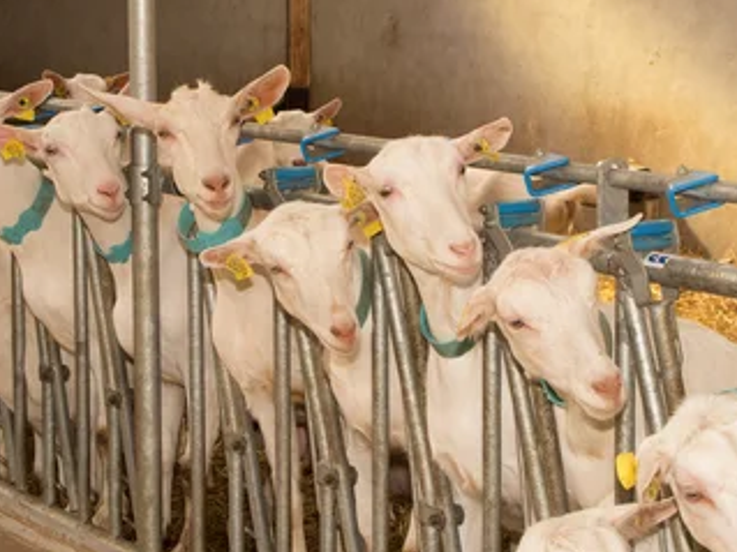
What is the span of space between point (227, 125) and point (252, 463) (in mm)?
992

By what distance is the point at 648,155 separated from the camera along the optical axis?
33.8 feet

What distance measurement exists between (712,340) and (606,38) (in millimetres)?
6256

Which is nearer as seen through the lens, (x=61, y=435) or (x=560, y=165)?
(x=560, y=165)

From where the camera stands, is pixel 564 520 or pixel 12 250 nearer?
pixel 564 520

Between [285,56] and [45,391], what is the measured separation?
737 centimetres

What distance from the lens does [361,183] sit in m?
4.48

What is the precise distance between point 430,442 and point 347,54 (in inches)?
324

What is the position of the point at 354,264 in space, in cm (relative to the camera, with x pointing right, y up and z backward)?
(-3, 3, -480)

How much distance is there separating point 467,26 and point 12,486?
19.9ft

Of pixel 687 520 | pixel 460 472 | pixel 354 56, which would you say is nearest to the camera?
pixel 687 520

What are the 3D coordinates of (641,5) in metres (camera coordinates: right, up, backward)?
(1.44, 1.43, -10.24)

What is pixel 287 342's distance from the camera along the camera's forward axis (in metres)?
4.92

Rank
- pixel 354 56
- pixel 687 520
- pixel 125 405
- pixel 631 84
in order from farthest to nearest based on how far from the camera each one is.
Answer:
1. pixel 354 56
2. pixel 631 84
3. pixel 125 405
4. pixel 687 520

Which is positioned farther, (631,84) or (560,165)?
(631,84)

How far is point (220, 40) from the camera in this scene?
45.8ft

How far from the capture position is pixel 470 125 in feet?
37.9

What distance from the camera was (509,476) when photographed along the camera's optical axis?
15.1 ft

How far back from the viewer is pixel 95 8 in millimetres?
15588

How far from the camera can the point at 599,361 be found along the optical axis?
3.87m

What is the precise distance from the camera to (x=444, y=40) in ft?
38.7

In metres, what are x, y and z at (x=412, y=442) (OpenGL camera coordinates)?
(0.10, -0.39, -4.55)

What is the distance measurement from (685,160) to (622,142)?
1.67 feet
